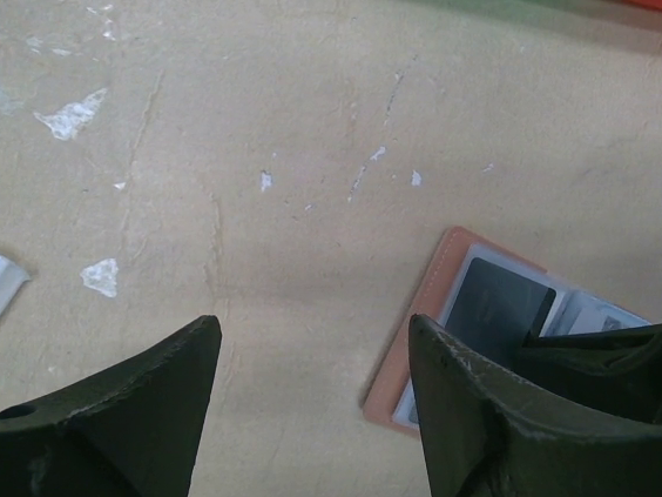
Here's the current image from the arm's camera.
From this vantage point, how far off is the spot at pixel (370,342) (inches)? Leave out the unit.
8.8
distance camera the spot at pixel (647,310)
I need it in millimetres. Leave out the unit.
241
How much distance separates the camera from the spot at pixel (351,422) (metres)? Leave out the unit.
0.227
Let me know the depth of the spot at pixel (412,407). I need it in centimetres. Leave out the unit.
22.9
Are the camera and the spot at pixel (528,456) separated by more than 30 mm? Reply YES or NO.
YES
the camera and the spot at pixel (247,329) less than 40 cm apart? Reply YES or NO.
YES
